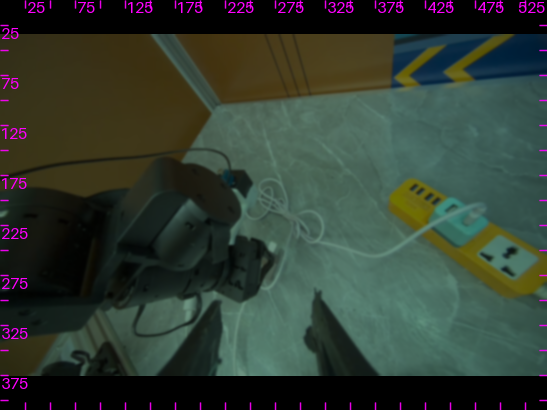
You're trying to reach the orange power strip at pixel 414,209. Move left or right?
Right
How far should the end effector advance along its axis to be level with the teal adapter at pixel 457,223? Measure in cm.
11.3 centimetres
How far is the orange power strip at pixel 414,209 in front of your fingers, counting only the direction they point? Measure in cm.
17.5 centimetres
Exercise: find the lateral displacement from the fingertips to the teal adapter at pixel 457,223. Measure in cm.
Right by 20.3 centimetres
